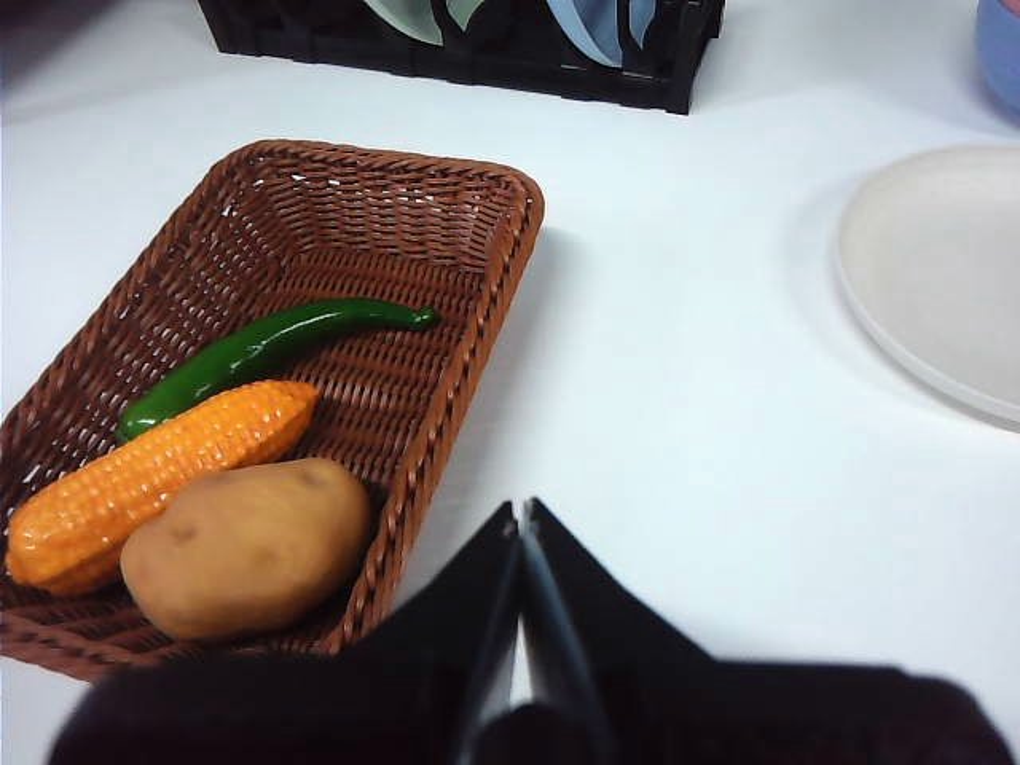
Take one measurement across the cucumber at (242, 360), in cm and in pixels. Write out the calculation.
Actual span: about 13.7 cm
Endpoints: (130, 403), (395, 303)
Span in pixels = sqrt((395 - 130)^2 + (403 - 303)^2) = 283 px
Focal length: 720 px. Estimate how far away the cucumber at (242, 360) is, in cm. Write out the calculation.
Distance from the camera = focal length * actual span / span in pixels = 720 * 13.7 / 283 = 34.9 cm
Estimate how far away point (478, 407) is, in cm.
38.3
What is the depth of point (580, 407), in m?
0.38
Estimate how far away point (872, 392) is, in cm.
36.7
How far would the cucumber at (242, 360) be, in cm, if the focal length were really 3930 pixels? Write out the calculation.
Distance from the camera = focal length * actual span / span in pixels = 3930 * 13.7 / 283 = 190.3 cm
